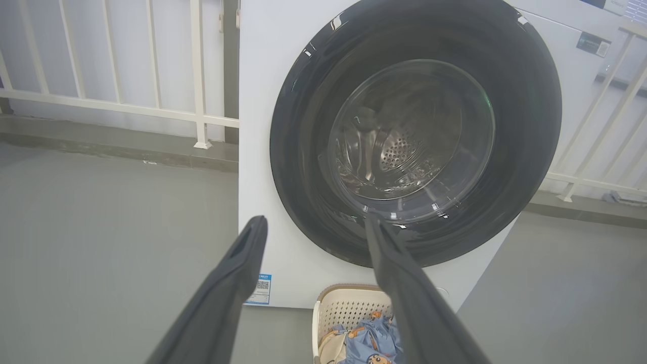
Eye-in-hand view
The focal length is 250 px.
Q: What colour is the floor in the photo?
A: The floor is grey.
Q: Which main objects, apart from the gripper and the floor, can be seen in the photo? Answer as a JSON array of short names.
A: ["washing machine", "laundry basket", "cloth", "railings"]
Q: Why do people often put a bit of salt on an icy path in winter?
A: Salt lowers the freezing point of water, which helps the ice melt.
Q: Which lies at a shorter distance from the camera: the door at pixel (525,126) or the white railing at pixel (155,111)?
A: The door
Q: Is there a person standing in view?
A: No, nobody is in view.
